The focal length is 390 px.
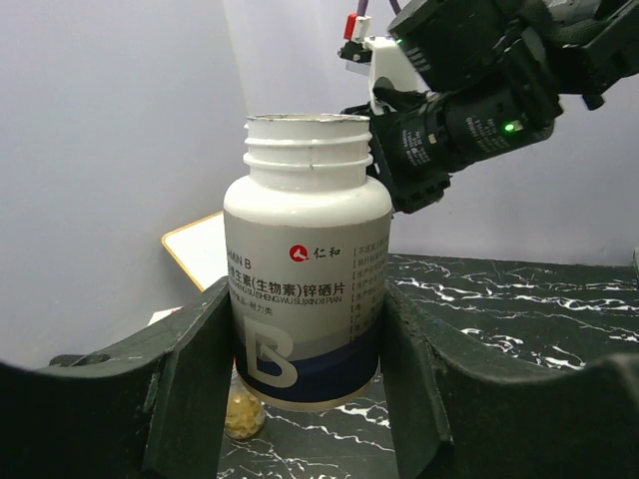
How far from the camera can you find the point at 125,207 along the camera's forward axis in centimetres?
69.4

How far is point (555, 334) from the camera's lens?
496mm

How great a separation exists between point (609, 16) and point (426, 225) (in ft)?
1.918

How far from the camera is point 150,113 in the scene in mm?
722

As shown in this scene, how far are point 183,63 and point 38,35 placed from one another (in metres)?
0.258

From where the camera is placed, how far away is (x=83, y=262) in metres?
0.636

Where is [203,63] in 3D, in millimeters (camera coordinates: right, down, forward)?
(-228, -373, 812)

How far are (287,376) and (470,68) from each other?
213 mm

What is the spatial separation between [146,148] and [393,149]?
1.847ft

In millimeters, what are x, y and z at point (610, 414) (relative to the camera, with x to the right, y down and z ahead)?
(28, 16, 36)

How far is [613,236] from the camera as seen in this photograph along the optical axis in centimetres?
62.8

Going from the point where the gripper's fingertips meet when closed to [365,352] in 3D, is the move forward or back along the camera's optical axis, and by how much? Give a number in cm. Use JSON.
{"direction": "back", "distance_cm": 3.0}

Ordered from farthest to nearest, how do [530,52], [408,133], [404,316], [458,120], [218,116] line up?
[218,116], [408,133], [458,120], [530,52], [404,316]

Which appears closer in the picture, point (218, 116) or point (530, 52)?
point (530, 52)

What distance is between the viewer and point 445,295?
627 millimetres

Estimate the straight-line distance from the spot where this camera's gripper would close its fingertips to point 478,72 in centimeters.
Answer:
18.0

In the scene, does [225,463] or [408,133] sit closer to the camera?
[408,133]

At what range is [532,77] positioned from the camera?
0.229m

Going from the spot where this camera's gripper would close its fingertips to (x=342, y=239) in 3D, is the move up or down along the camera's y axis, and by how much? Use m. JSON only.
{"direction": "up", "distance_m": 0.020}

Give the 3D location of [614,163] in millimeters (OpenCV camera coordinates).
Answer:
(460, -120, 588)

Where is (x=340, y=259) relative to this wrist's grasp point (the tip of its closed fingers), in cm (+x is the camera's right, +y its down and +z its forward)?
(0.9, -1.4, -4.7)

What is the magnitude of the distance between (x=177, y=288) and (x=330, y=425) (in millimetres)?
474

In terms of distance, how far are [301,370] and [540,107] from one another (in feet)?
0.731

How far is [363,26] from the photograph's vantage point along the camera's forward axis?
0.309 meters

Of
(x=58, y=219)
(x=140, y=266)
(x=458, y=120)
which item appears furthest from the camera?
(x=140, y=266)

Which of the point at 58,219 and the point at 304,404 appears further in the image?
the point at 58,219

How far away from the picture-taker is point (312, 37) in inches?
29.97
